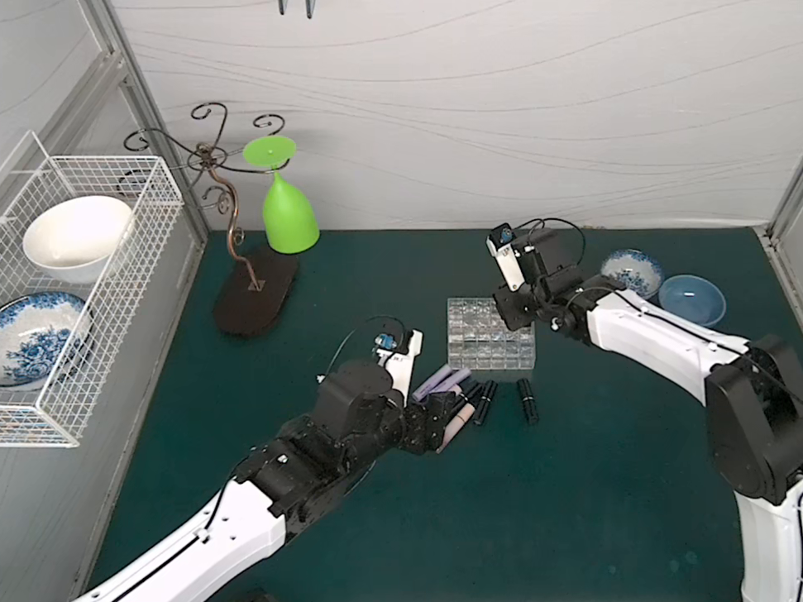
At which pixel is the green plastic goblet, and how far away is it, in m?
(291, 226), 0.944 m
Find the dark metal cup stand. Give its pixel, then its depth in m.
(250, 303), 1.101 m
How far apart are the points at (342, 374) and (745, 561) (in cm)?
47.8
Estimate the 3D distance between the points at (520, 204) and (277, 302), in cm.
50.8
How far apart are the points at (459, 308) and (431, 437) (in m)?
0.389
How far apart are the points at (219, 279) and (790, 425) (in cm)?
98.6
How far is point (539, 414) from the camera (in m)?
0.965
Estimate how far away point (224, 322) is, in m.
1.074
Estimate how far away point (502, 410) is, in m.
0.970
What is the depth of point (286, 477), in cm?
55.2
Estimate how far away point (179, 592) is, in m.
0.457
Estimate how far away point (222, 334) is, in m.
1.075
